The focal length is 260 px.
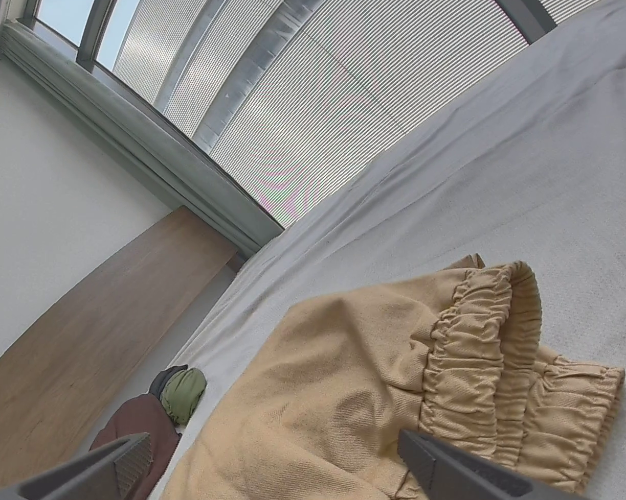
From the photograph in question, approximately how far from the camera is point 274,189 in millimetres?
1286

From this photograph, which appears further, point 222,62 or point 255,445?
point 222,62

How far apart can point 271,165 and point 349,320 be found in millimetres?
1174

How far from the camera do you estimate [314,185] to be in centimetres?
122.1

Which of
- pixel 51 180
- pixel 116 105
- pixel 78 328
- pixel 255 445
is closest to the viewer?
pixel 255 445

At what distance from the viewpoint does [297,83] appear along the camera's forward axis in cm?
102.6

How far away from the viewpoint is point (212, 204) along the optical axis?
1.256 m

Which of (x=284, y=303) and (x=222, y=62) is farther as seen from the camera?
(x=222, y=62)

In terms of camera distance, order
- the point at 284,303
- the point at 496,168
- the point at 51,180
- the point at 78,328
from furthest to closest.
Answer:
the point at 51,180
the point at 78,328
the point at 284,303
the point at 496,168

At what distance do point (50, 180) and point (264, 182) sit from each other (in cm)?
107.5

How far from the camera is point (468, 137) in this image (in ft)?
1.299

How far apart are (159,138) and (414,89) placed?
3.655 ft

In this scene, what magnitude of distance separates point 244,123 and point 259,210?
0.415 metres

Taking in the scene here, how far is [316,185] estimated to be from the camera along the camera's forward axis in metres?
1.215

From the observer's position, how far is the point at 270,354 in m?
0.215

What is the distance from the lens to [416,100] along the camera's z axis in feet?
3.109

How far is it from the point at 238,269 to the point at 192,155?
0.620 meters

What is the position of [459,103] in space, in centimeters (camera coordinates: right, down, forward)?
(39.8, -40.5, 65.7)

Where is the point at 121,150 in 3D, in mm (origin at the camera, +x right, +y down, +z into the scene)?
(-987, -578, 1187)

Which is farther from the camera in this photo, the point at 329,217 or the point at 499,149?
the point at 329,217

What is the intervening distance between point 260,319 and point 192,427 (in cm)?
20.9

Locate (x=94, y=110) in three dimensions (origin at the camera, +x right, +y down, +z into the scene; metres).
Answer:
(-1.110, -0.816, 1.076)

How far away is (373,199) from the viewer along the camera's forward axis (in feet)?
1.645
